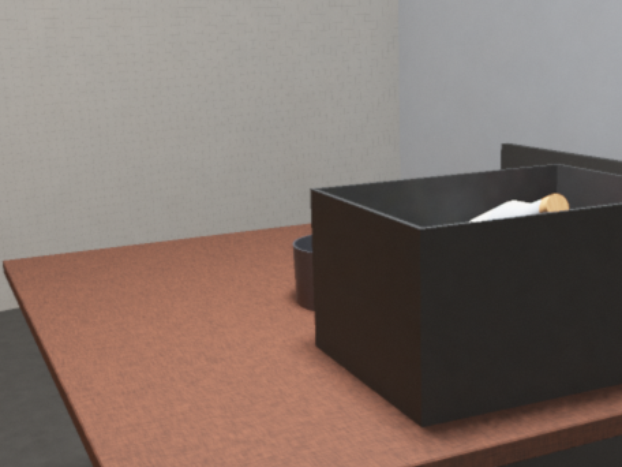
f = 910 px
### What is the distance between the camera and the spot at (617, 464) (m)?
It's about 2.01 m away.

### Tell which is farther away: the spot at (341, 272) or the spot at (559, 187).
Farther: the spot at (559, 187)

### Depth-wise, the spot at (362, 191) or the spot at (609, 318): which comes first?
The spot at (609, 318) is closer.

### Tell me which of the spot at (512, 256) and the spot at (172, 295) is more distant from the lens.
My answer is the spot at (172, 295).

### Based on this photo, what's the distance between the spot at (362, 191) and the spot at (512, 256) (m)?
Somewhere around 0.30 m.

